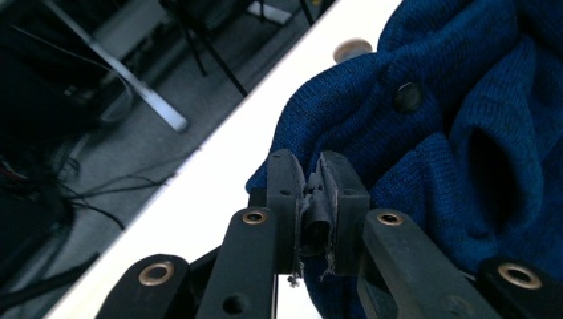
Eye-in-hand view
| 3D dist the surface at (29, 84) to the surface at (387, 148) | 152 centimeters. |
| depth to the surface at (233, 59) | 150 centimeters. |
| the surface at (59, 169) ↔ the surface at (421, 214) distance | 187 centimeters. |
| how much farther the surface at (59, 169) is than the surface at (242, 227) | 145 centimeters. |
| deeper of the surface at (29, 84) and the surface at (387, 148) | The surface at (29, 84). |
